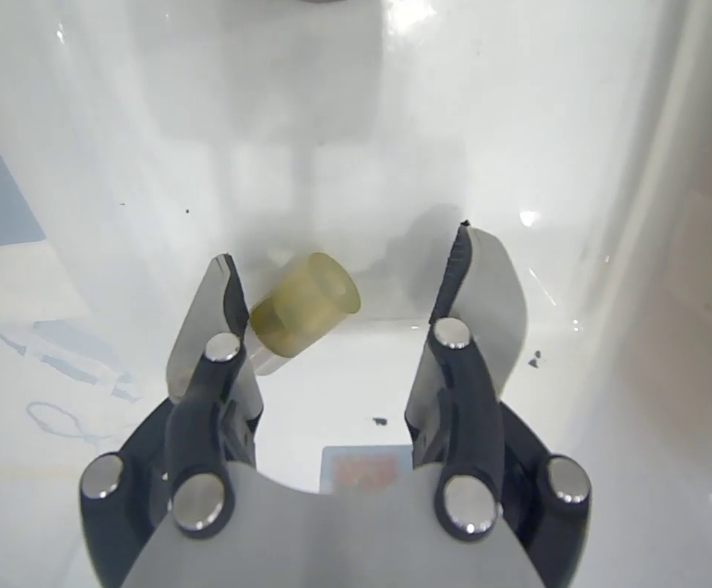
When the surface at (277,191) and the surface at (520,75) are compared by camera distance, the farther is the surface at (277,191).
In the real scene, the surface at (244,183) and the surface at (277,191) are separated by one centimetre, point to point.
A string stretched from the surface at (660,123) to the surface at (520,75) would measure five centimetres.
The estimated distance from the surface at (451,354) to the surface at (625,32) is ten centimetres.
